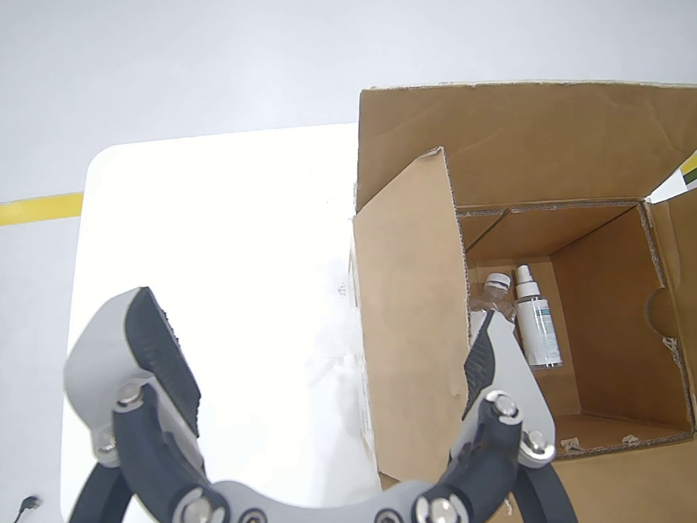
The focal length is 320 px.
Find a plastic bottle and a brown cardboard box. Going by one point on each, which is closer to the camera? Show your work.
Plastic bottle: at (533, 310), depth ≈ 41.7 cm
Brown cardboard box: at (658, 295), depth ≈ 30.3 cm
Depths: 30.3 < 41.7
Closer to the camera: brown cardboard box
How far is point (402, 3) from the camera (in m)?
1.38
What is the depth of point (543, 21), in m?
1.35
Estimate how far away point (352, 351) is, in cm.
45.2
